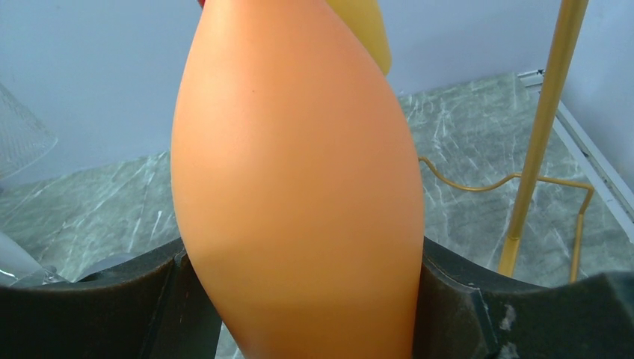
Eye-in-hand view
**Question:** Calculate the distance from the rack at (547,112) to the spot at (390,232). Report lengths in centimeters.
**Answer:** 17.5 centimeters

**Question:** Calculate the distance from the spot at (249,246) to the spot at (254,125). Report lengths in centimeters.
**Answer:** 2.4 centimeters

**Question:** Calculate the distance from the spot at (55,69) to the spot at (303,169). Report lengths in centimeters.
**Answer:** 67.9 centimeters

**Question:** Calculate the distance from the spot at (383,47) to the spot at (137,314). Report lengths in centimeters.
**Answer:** 27.4 centimeters

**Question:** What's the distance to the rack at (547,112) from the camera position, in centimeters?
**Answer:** 18.9 centimeters

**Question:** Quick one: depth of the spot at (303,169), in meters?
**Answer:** 0.063 meters

